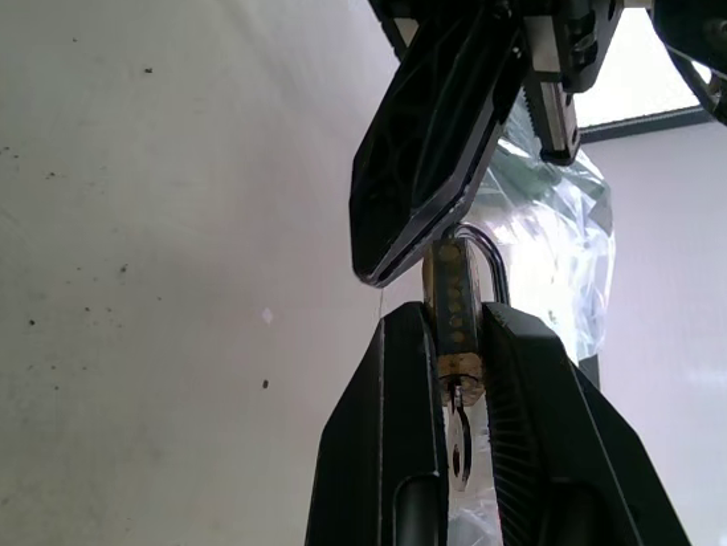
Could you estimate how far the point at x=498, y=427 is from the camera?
Roughly 0.077 m from the viewpoint.
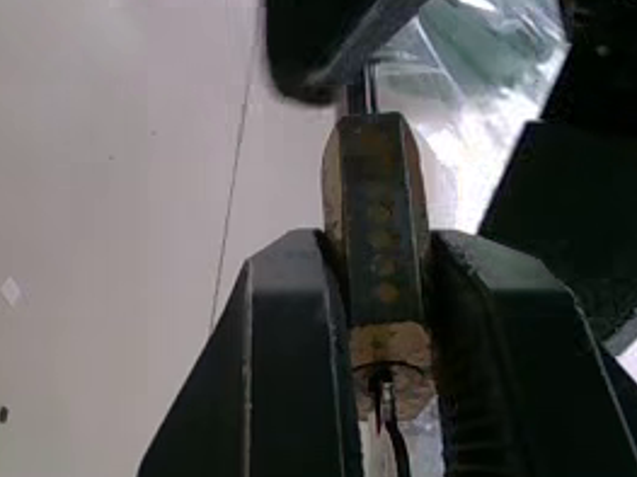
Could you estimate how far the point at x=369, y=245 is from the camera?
Roughly 0.095 m from the viewpoint.
